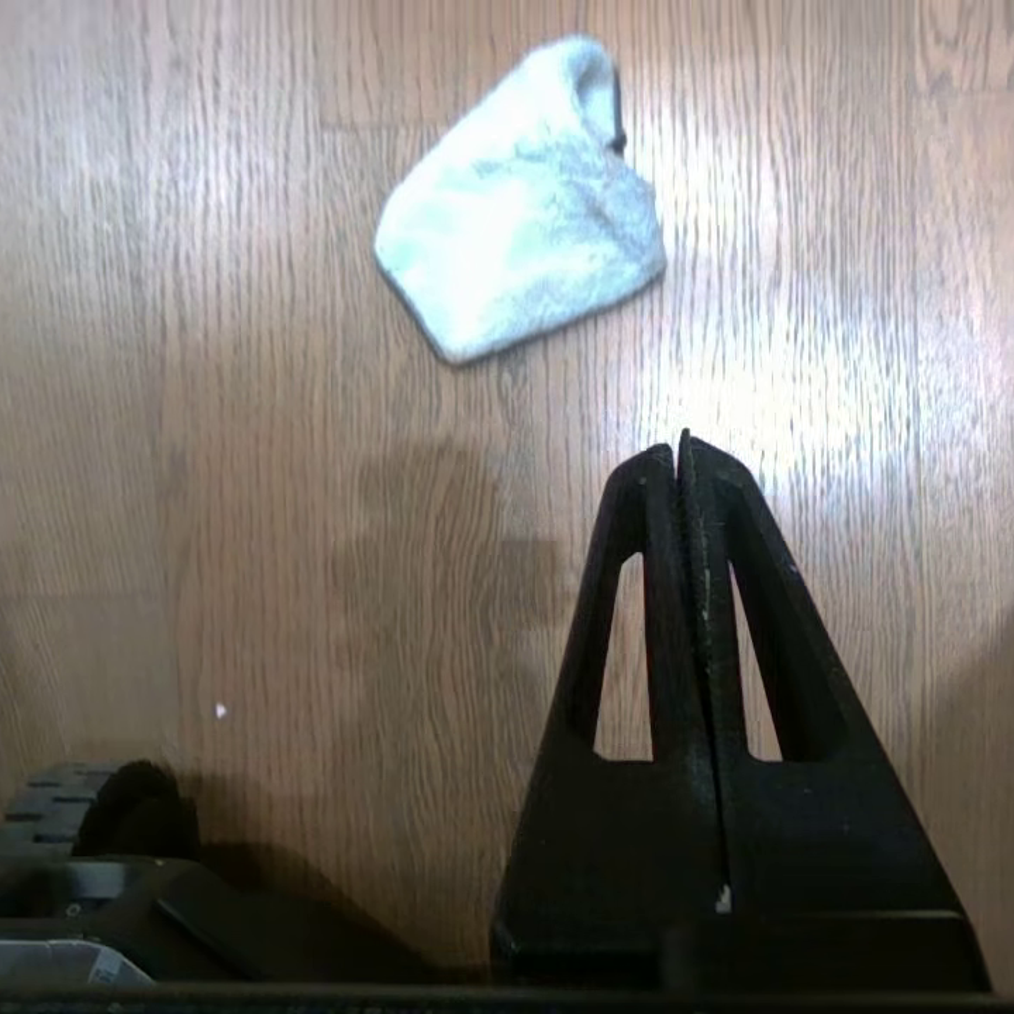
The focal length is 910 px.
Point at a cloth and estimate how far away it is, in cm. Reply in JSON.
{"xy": [524, 210], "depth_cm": 53.1}
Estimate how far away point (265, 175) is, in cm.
58.3
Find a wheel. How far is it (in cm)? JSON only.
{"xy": [82, 809], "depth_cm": 50.0}
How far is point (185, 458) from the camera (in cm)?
59.2
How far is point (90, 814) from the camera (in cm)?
50.1
